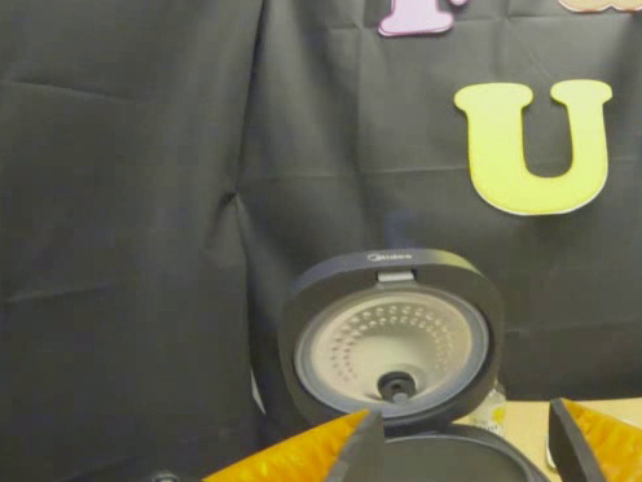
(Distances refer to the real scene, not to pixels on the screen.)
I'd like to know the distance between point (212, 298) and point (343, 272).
Roughly 0.636 meters.
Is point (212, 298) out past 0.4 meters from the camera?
Yes.
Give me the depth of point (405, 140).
Roughly 0.867 meters.
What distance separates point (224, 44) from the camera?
Roughly 0.956 meters.
